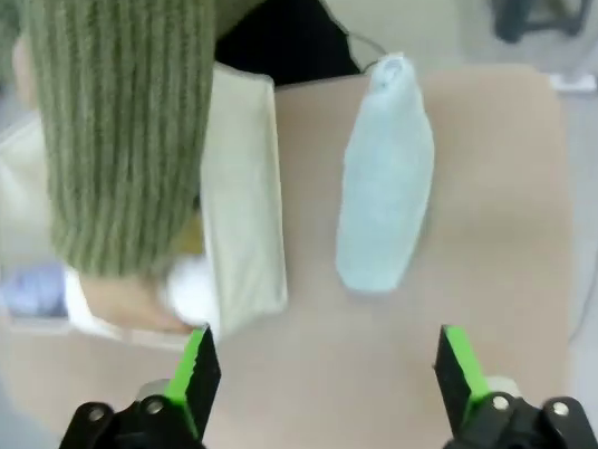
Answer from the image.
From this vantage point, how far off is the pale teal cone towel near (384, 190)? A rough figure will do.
30 centimeters.
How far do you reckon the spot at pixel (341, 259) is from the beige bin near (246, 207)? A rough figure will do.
11 centimeters.
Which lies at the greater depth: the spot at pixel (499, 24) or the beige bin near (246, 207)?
The spot at pixel (499, 24).
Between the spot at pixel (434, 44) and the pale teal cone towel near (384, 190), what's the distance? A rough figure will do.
121 centimeters.
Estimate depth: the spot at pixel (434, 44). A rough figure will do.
127 centimeters.
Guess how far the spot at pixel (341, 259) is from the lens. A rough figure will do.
41 centimeters.
